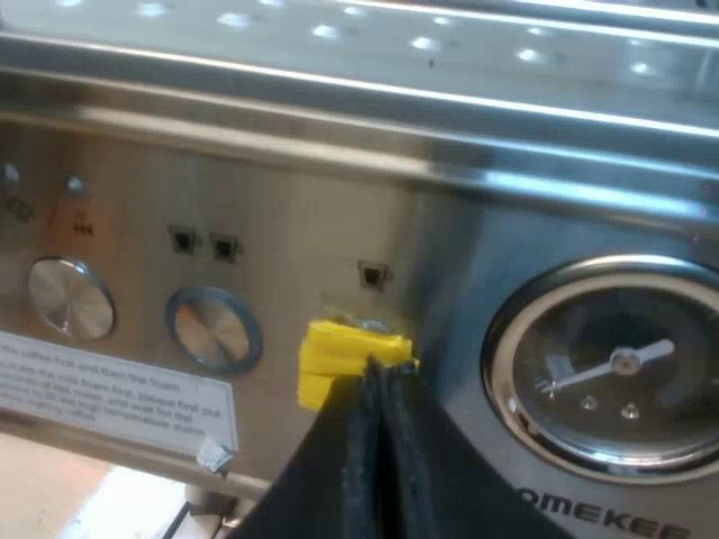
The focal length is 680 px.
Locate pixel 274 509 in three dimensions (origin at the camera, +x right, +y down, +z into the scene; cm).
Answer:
(-1.0, 2.3, 7.1)

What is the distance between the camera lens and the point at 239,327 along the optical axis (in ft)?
0.419

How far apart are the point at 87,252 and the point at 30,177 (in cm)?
1.6

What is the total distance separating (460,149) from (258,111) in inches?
1.24

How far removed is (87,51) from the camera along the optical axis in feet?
0.355

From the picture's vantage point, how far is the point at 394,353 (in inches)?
4.51

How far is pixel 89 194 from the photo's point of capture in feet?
0.395

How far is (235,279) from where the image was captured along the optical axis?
0.400 ft

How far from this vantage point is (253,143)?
10.8 centimetres

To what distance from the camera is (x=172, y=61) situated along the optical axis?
108 mm

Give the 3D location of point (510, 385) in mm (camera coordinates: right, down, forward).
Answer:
(24, 18, 117)

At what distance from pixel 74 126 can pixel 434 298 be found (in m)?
0.065

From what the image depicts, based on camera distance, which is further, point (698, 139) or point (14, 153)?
point (14, 153)

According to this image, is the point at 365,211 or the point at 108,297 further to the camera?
the point at 108,297

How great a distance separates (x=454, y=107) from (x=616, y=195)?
0.027 metres

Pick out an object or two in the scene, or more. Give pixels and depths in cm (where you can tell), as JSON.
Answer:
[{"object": "pressure gauge", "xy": [612, 376]}, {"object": "white label", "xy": [114, 387]}, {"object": "yellow button", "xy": [336, 354], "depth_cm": 11.7}]

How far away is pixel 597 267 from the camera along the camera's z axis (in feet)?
0.337

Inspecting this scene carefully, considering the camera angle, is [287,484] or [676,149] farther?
[676,149]
